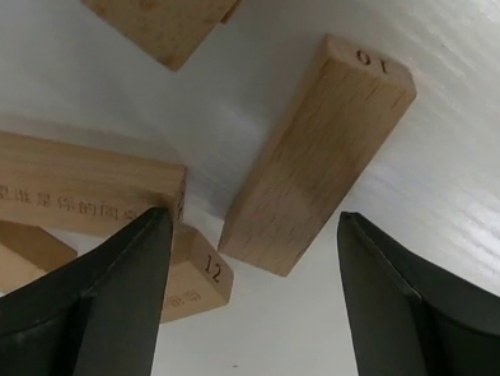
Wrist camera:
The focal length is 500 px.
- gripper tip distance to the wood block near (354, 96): 5.2 centimeters
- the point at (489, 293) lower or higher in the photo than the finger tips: lower
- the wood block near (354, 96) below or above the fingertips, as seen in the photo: above
